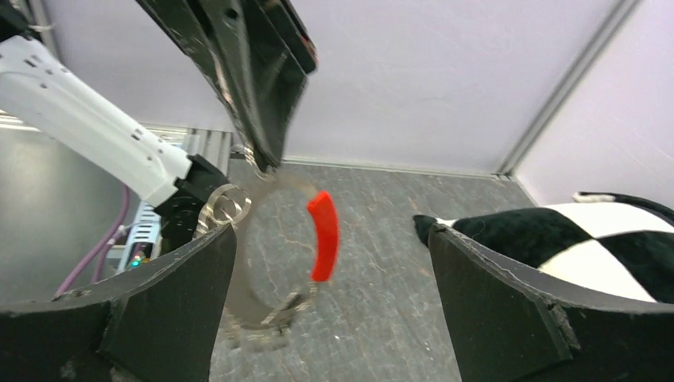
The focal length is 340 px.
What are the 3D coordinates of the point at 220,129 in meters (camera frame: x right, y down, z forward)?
(-0.245, -0.134, 0.733)

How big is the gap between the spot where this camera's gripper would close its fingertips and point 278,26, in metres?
0.14

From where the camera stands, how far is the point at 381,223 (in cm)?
64.8

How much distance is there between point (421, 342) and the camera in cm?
48.7

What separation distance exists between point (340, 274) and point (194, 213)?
0.24 m

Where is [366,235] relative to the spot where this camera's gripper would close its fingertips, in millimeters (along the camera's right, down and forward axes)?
(56, 60, 466)

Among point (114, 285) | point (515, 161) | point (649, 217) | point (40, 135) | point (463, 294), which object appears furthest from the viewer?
point (515, 161)

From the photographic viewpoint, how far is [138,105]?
26.32 inches

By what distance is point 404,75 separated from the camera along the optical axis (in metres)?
0.71

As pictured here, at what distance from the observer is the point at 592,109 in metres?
0.72

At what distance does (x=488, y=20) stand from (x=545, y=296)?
725mm

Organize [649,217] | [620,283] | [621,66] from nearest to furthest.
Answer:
[620,283] < [649,217] < [621,66]

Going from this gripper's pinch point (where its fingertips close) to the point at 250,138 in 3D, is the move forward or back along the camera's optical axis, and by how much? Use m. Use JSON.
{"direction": "forward", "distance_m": 0.036}

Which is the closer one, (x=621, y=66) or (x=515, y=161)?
(x=621, y=66)

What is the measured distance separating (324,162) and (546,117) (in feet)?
1.78

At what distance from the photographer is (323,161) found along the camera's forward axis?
76.7cm

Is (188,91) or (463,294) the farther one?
(188,91)

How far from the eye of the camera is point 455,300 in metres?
0.12

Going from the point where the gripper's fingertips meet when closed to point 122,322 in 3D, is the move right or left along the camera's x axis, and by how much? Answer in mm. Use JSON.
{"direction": "left", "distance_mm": 43}

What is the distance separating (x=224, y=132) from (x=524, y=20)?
0.65 metres

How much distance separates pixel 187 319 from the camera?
0.334 feet

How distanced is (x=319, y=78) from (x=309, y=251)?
0.35m

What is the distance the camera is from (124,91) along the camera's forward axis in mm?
647

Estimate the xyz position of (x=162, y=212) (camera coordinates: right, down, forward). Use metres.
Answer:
(-0.206, 0.024, 0.408)

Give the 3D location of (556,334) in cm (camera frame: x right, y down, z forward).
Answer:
(4.2, 2.7, 6.5)

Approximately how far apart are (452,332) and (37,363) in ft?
0.38

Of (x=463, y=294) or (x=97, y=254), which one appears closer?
(x=463, y=294)
